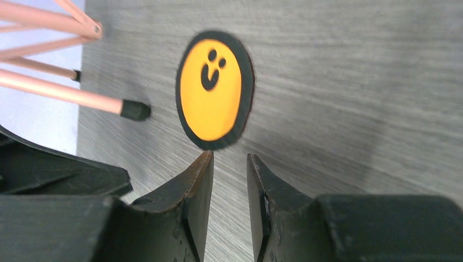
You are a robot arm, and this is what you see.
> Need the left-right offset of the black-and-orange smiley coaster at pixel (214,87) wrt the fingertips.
1.1 cm to the left
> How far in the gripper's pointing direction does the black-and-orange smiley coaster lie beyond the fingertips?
5.5 cm
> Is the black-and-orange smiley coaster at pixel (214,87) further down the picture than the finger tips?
no
